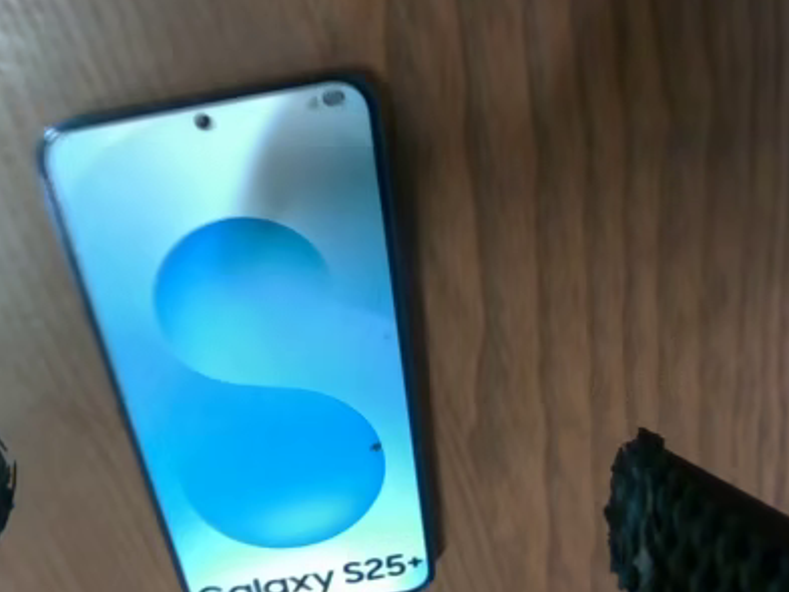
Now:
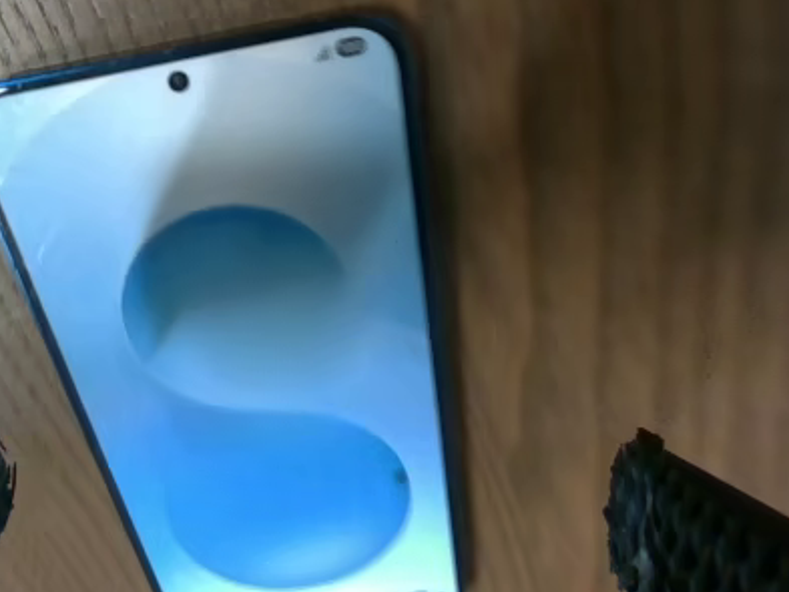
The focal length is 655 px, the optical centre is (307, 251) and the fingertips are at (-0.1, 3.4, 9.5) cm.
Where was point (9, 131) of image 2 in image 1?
[74, 157]
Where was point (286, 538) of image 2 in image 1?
[280, 501]
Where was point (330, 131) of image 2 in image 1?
[318, 161]
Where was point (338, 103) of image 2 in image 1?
[324, 141]
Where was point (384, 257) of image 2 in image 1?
[359, 259]
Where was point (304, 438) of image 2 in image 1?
[296, 411]
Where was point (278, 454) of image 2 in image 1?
[274, 425]
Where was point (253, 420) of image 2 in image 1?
[255, 394]
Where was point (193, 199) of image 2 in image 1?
[212, 212]
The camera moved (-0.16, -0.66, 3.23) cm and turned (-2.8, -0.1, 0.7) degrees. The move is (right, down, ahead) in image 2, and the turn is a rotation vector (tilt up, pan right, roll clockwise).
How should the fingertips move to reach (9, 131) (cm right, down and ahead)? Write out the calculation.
Same point in image 1: (74, 157)
Lens distortion: small
Without the rotation = (74, 157) rotated by (2.8, 0.1, -0.7) degrees = (72, 127)
Parallax in x = 72 − 9 = 63 px
Pixels from centre = 72 − 307 = -235 px
Depth = (focal length × move right − pixels from centre × move ahead) ÷ parallax = (655 × (-0.16) − (-235) × 3.23) ÷ 63 = (-104.8 − (-759.05)) ÷ 63 = 654.25 ÷ 63 = 10.4 cm
Right of the camera = (x − centre x) × depth ÷ focal length = (9 − 307) × 10.4 ÷ 655 = -4.7 cm
Down from the camera = (y − centre y) × depth ÷ focal length = (131 − 251) × 10.4 ÷ 655 = -1.9 cm
From the fingertips = (right, down, depth) − fingertips = (-4.7, -1.9, 10.4) − (-0.1, 3.4, 9.5) = (-4.6, -5.3, 0.9) cm
Between the fingers? no
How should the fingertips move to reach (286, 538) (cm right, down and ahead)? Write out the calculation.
Same point in image 1: (280, 501)
Lens distortion: small
Without the rotation = (280, 501) rotated by (2.8, 0.1, -0.7) degrees = (284, 465)
Parallax in y = 465 − 538 = -73 px
Pixels from centre = 465 − 251 = 214 px
Depth = (focal length × move down − pixels from centre × move ahead) ÷ parallax = (655 × (-0.66) − 214 × 3.23) ÷ (-73) = (-432.3 − 691.22) ÷ (-73) = -1123.52 ÷ (-73) = 15.4 cm
Right of the camera = (x − centre x) × depth ÷ focal length = (286 − 307) × 15.4 ÷ 655 = -0.5 cm
Down from the camera = (y − centre y) × depth ÷ focal length = (538 − 251) × 15.4 ÷ 655 = 6.7 cm
From the fingertips = (right, down, depth) − fingertips = (-0.5, 6.7, 15.4) − (-0.1, 3.4, 9.5) = (-0.4, 3.3, 5.9) cm
Between the fingers? no
